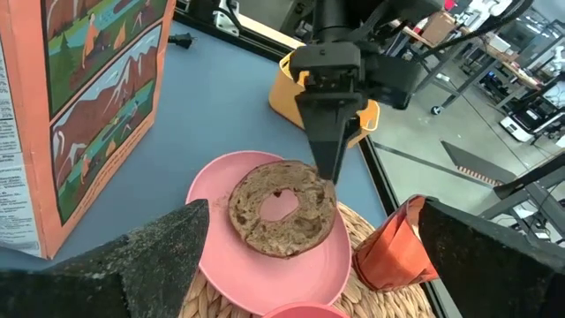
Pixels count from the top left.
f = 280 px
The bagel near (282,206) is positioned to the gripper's left.
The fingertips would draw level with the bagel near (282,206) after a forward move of 18.4 cm.
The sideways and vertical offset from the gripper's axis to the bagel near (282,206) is 1.2 cm to the left and 10.3 cm down.
